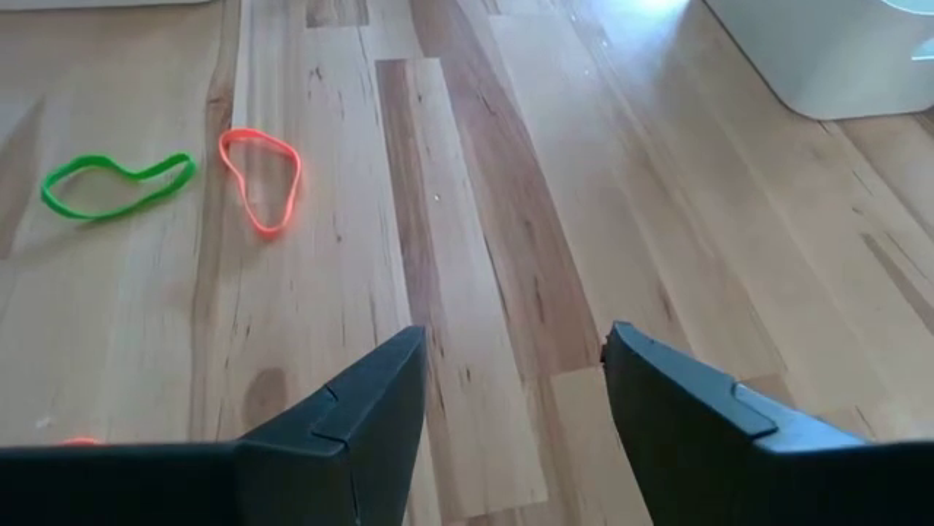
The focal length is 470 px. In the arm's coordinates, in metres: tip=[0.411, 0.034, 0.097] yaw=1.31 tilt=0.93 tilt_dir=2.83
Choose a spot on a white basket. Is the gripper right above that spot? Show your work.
White basket: pixel (838, 51)
Where the gripper would land: (483, 443)
Offset right in the image: about 0.210 m
Offset up in the image: about 0.220 m
Image right, in the arm's axes = (cos(yaw), sin(yaw)) = (cos(1.31), sin(1.31)) = (0.258, 0.966)
Image up, in the arm's axes = (-sin(yaw), cos(yaw)) = (-0.966, 0.258)
Move = offset right * image right + offset up * image up = 0.210 * (0.258, 0.966) + 0.220 * (-0.966, 0.258) = (-0.158, 0.260) m
Goal = tip + move = (0.411, 0.034) + (-0.158, 0.260) = (0.253, 0.294) m
Distance to move = sqrt((-0.158)^2 + 0.260^2) = 0.304 m
Lined up (within 0.02 m)? 0.304 >= 0.02, so no
